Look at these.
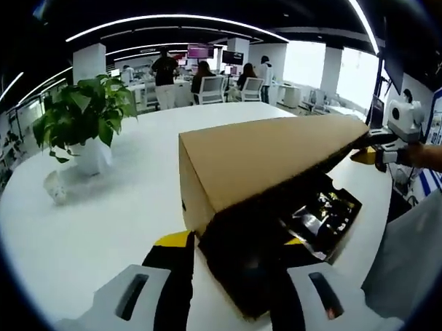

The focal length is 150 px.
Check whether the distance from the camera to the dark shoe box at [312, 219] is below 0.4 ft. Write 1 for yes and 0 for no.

0

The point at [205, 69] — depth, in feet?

7.4

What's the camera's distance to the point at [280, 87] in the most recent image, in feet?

13.3

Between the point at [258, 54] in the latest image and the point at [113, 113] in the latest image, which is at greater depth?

point at [258, 54] in the latest image

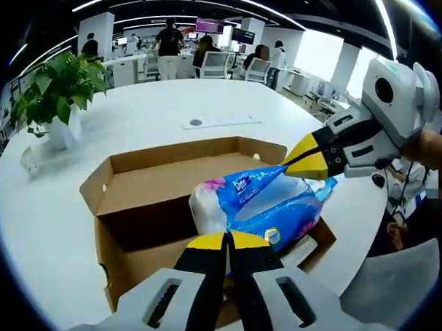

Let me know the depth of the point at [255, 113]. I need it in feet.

2.0

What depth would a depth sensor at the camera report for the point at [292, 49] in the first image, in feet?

13.1

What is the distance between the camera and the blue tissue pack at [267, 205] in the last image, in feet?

0.4

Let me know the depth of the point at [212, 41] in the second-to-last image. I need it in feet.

17.9

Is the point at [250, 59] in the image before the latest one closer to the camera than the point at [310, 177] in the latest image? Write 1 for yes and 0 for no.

0

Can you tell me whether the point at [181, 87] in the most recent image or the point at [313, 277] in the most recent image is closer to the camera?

point at [313, 277] in the most recent image

